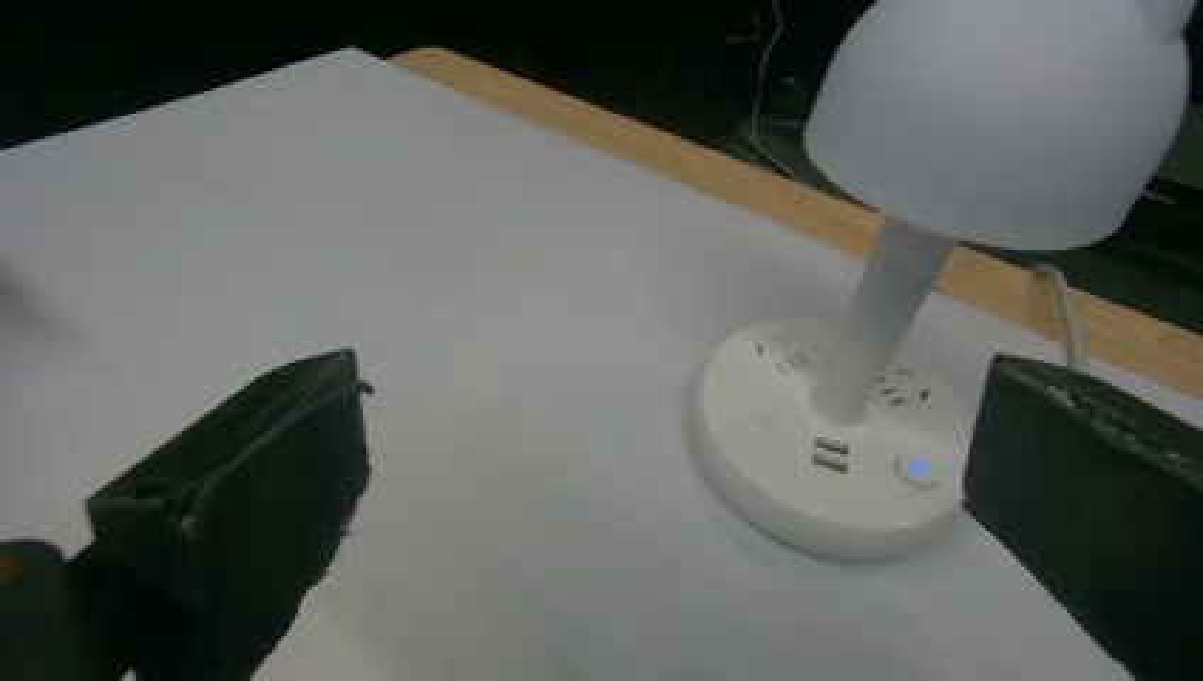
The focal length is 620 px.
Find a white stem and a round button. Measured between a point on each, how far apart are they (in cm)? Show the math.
White stem: pixel (912, 251), depth ≈ 19.8 cm
Round button: pixel (912, 466), depth ≈ 24.0 cm
Difference in the image plane ≈ 8.1 cm
Depth difference = 24.0 − 19.8 = 4.2 cm
Straight-line distance = √(difference in the image plane² + depth difference²) = √(8.1² + 4.2²) = 9.1 cm
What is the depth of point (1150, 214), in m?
1.866
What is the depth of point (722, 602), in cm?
22.9
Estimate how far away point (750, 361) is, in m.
0.279
